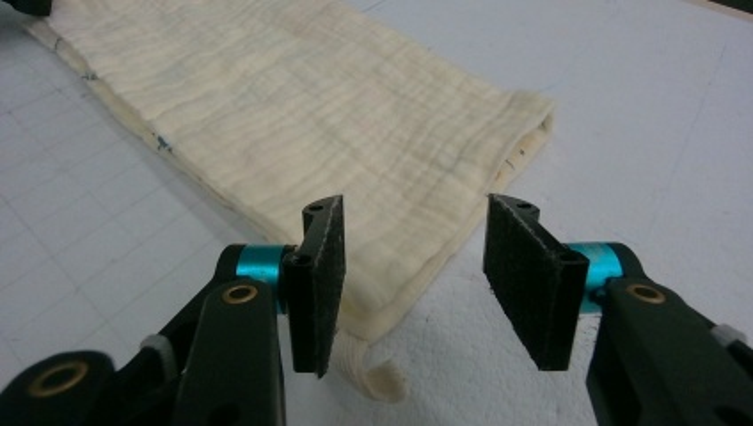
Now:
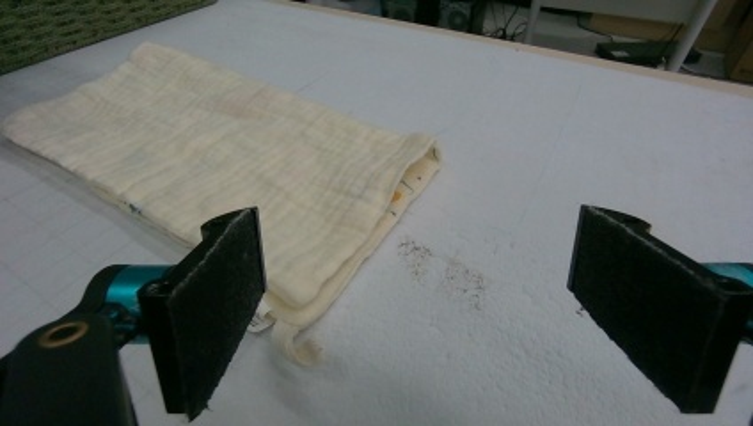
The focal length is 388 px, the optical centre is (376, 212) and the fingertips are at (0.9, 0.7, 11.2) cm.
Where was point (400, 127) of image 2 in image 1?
[493, 73]
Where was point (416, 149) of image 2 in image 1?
[528, 116]
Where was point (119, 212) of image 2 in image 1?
[144, 145]
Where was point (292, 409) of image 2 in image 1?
out of view
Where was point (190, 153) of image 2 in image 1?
[237, 77]
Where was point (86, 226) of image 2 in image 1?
[103, 160]
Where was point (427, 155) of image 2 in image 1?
[539, 124]
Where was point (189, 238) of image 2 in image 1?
[228, 195]
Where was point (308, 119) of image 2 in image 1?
[384, 51]
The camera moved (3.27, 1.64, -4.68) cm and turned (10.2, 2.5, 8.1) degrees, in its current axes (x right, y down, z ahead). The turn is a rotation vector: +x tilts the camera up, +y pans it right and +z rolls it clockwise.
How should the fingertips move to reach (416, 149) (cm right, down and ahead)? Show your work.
Same point in image 1: (528, 116)
Lens distortion: small
Corrected for the turn = (528, 116) rotated by (-10.2, -2.5, -8.1) degrees = (495, 169)
Shift in x = 495 − 416 = 79 px
Pixels from centre = 495 − 376 = 119 px
Depth = (focal length × move right − pixels from centre × move ahead) / shift = (388 × 3.27 − 119 × (-4.68)) / 79 = (1268.76 − (-556.92)) / 79 = 1825.68 / 79 = 23.1 cm
Right of the camera = (x − centre x) × depth / focal length = (416 − 376) × 23.1 / 388 = 2.4 cm
Down from the camera = (y − centre y) × depth / focal length = (149 − 212) × 23.1 / 388 = -3.8 cm
From the fingertips = (right, down, depth) − fingertips = (2.4, -3.8, 23.1) − (0.9, 0.7, 11.2) = (1.5, -4.5, 11.9) cm
Between the fingers? no
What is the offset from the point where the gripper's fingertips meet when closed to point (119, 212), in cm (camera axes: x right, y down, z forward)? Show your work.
Same point in image 1: (144, 145)
Lens distortion: small
Corrected for the turn = (144, 145) rotated by (-10.2, -2.5, -8.1) degrees = (120, 249)
Shift in y = 249 − 212 = 37 px
Pixels from centre = 249 − 212 = 37 px
Depth = (focal length × move down − pixels from centre × move ahead) / shift = (388 × 1.64 − 37 × (-4.68)) / 37 = (636.32 − (-173.16)) / 37 = 809.48 / 37 = 21.9 cm
Right of the camera = (x − centre x) × depth / focal length = (119 − 376) × 21.9 / 388 = -14.5 cm
Down from the camera = (y − centre y) × depth / focal length = (212 − 212) × 21.9 / 388 = 0.0 cm
From the fingertips = (right, down, depth) − fingertips = (-14.5, 0.0, 21.9) − (0.9, 0.7, 11.2) = (-15.4, -0.7, 10.7) cm
Between the fingers? no
